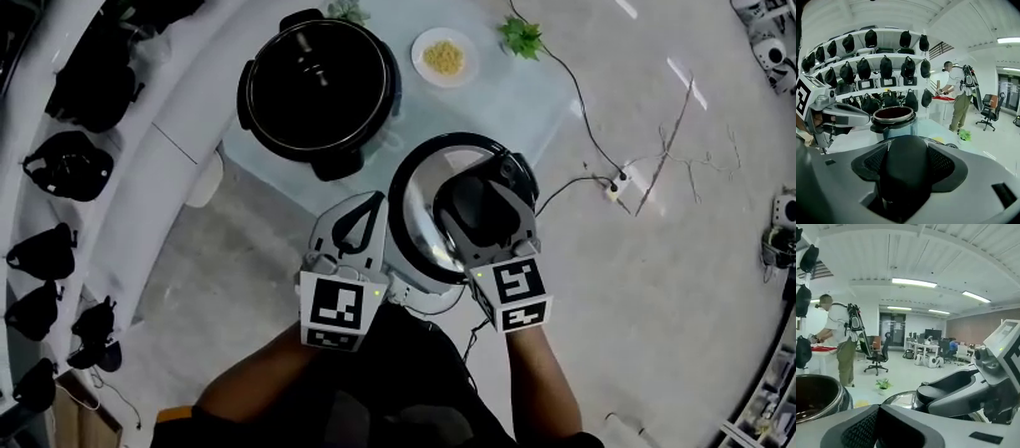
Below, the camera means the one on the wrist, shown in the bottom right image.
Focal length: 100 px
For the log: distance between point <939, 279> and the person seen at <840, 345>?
3.38 meters
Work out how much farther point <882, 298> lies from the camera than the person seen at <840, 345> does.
3.35 meters
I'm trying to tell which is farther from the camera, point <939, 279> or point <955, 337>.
point <955, 337>
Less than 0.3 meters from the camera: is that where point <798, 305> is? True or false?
false
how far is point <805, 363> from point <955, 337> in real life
5.86 meters
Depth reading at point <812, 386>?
0.19 meters
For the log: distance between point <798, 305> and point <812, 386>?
0.67 meters
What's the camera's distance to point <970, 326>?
4.99 meters
